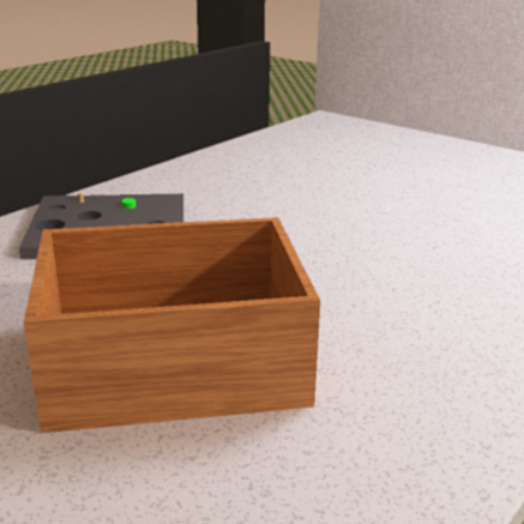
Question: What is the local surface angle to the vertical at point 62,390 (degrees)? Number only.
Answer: 0

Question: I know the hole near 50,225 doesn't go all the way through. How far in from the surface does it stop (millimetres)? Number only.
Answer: 11

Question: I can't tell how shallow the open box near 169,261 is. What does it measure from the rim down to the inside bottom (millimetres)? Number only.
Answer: 85

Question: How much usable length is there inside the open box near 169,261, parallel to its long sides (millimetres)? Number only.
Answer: 187

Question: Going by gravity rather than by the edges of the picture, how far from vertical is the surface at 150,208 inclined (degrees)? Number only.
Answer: 90

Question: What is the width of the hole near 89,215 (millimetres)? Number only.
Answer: 29

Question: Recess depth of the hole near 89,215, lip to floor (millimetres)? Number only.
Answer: 8

